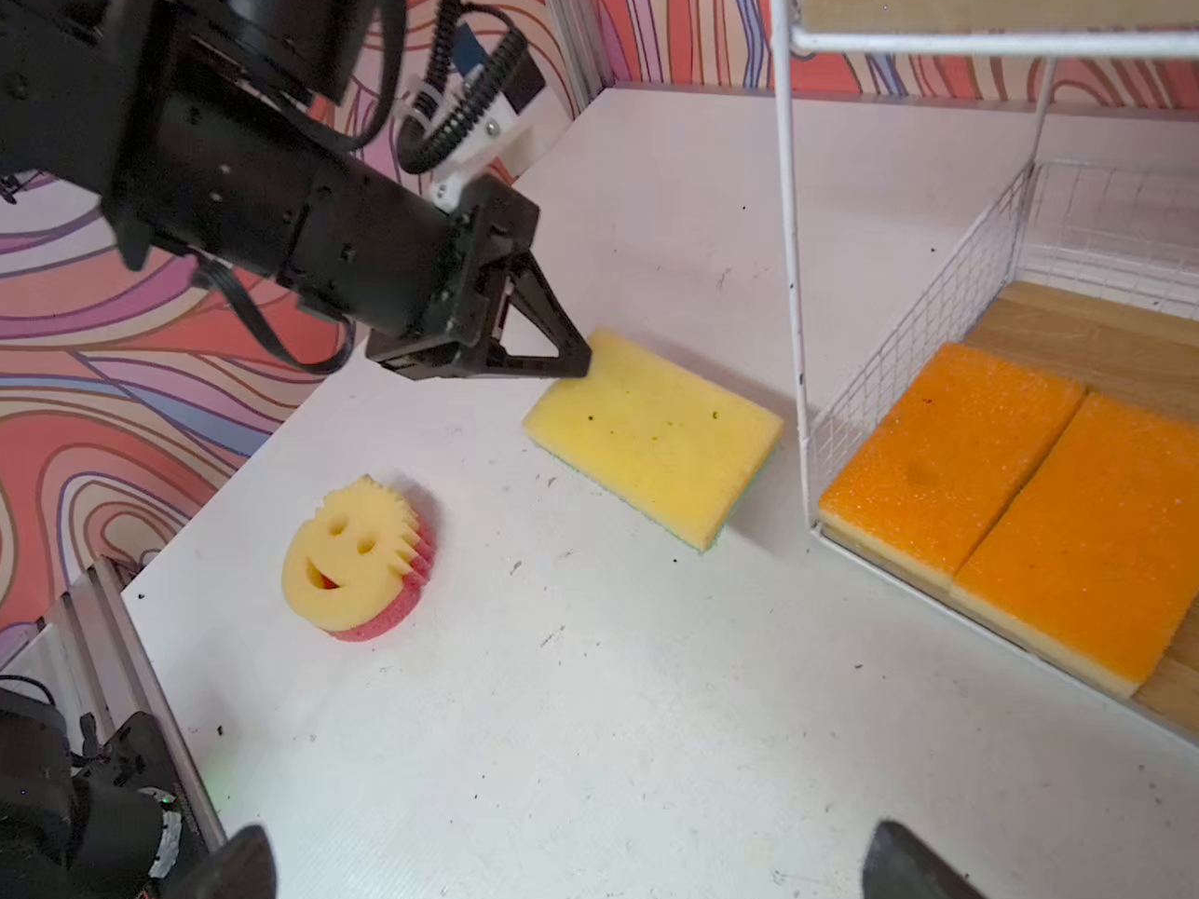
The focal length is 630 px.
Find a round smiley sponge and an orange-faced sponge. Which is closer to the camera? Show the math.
Round smiley sponge: pixel (362, 551), depth ≈ 42.7 cm
Orange-faced sponge: pixel (1089, 570), depth ≈ 25.8 cm
Compare the depths: 25.8 < 42.7
Closer: orange-faced sponge
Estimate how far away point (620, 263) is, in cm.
53.8
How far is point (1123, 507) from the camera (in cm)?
26.5
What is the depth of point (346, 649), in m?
0.430
